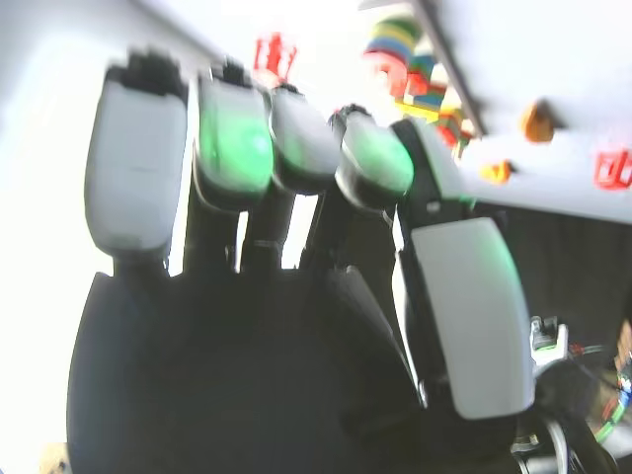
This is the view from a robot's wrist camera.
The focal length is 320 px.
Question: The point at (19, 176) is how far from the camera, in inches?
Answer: The point at (19, 176) sits about 14.3 in away.

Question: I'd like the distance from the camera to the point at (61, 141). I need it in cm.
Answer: Around 38.2 cm.

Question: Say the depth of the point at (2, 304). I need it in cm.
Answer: 37.9 cm, roughly.

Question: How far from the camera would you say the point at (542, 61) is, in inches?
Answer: About 10.4 in.

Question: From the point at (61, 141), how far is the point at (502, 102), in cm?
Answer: My estimate is 53.3 cm.

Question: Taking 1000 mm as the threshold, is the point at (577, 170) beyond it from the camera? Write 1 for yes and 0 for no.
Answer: 0

